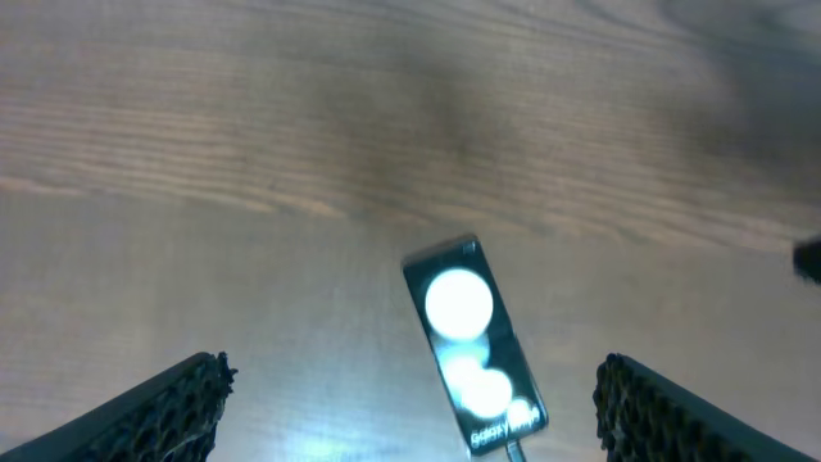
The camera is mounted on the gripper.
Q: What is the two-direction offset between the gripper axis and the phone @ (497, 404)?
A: Right 2.6 inches, down 7.8 inches.
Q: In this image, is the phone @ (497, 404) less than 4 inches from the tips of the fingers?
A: No.
